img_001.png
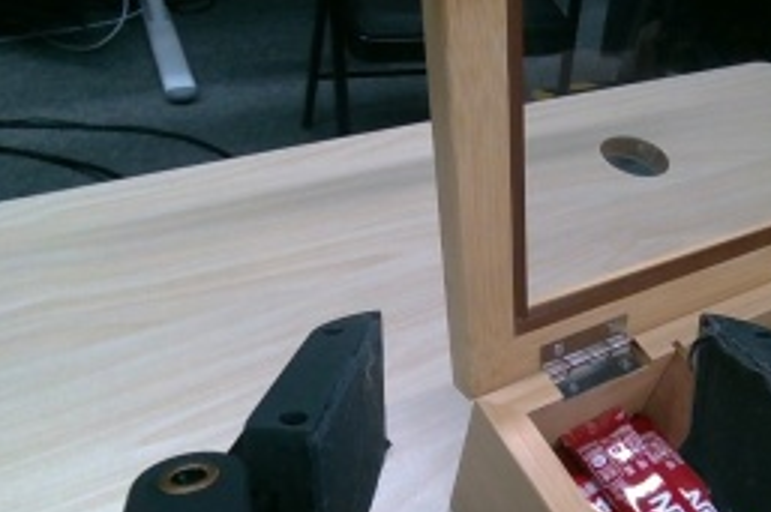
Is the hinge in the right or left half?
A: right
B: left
A: right
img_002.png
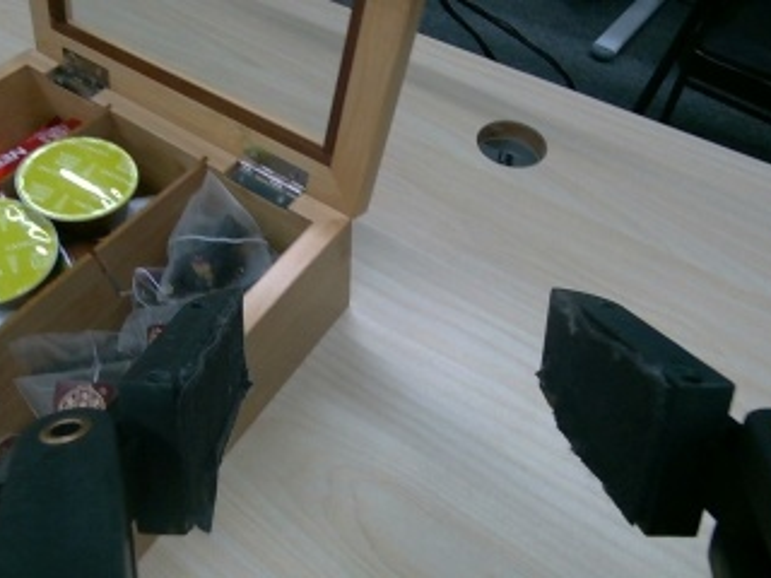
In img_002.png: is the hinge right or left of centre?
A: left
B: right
A: left
